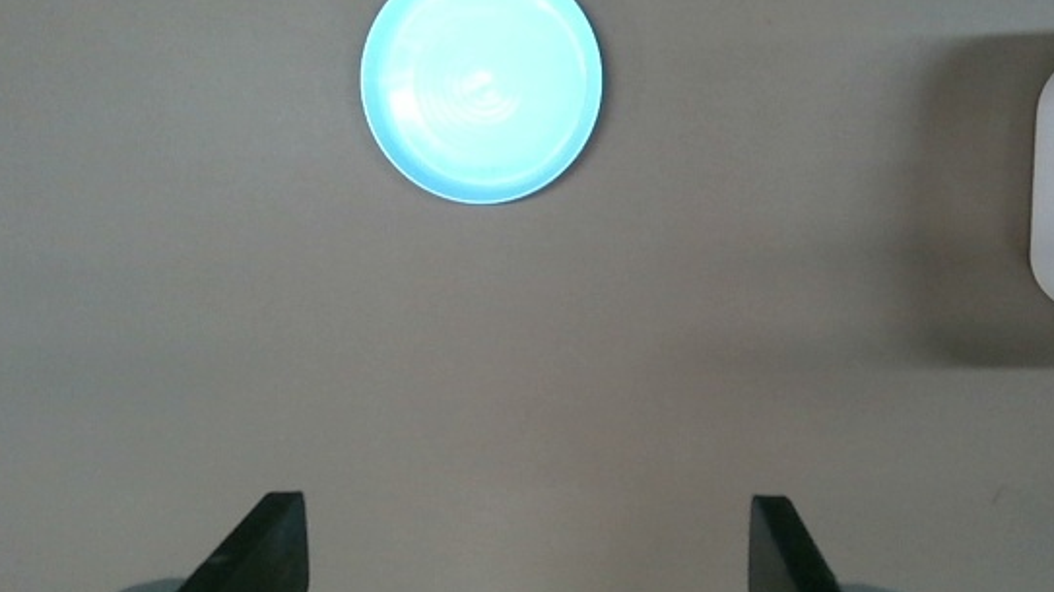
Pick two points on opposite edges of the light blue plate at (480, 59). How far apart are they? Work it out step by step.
Actual size ≈ 18.3 cm
Edges: (362, 79), (600, 79)
Size in the image = 600 − 362 = 238 px
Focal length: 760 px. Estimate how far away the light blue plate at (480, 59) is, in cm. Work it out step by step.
Distance from the camera = focal length × actual size / size in the image = 760 × 18.3 / 238 = 58.4 cm
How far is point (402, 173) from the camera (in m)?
0.58
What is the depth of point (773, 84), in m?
0.57
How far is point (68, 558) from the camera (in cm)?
65.5
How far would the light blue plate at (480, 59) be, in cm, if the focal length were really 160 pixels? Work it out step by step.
Distance from the camera = focal length × actual size / size in the image = 160 × 18.3 / 238 = 12.3 cm
